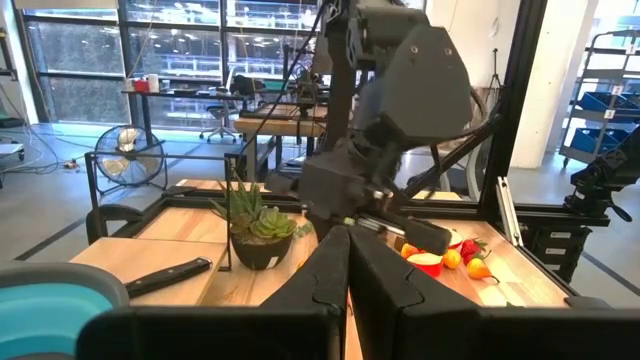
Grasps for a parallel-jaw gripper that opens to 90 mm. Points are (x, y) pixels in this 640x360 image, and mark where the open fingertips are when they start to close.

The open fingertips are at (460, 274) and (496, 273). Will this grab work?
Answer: Yes

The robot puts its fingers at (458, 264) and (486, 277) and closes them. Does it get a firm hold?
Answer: No

